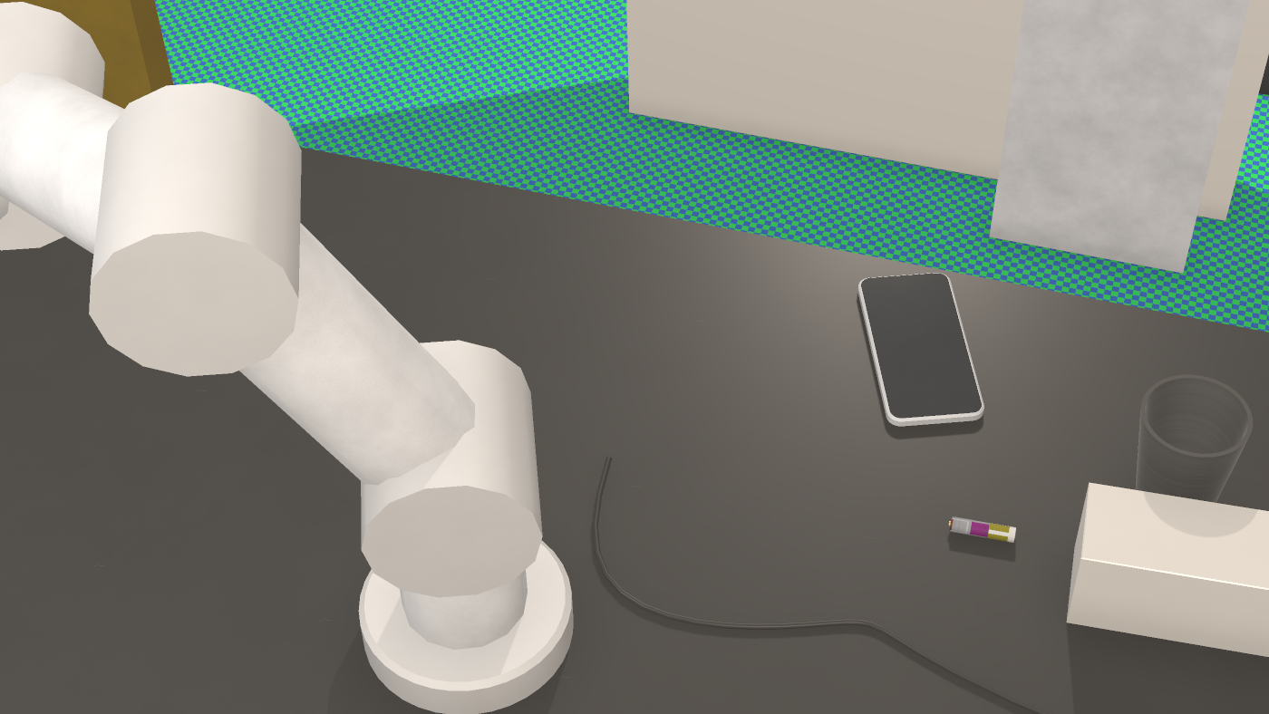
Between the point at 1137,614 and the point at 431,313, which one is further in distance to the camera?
the point at 431,313

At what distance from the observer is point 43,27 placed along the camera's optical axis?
51.60 inches

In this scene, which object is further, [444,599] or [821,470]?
[821,470]

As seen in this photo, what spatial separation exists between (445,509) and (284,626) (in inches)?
9.52

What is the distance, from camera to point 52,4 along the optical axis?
2.61 metres

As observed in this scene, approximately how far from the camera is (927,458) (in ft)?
4.89

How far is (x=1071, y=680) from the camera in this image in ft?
4.47

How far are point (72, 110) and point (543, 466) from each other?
1.459ft

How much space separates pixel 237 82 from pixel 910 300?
1761mm

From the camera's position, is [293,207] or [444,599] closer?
[293,207]

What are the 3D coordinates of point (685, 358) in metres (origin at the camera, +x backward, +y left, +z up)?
(-1.560, -0.038, -0.001)

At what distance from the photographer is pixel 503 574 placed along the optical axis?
1.26m

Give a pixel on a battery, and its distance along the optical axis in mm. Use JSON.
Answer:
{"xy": [983, 529], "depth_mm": 1435}

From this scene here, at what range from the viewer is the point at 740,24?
9.436 ft

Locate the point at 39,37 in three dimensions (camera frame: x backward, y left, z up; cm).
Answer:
(-130.3, 36.6, 19.7)

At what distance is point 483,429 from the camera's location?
123.6 cm

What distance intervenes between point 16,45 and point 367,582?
15.88 inches

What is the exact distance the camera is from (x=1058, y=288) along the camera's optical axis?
9.190ft
